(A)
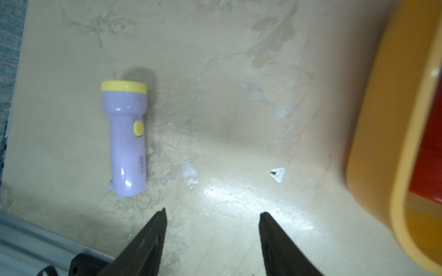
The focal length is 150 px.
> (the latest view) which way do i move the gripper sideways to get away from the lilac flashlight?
Right
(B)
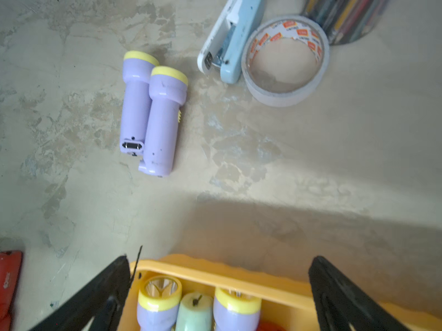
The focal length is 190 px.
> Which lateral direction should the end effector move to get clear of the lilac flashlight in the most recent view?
Right
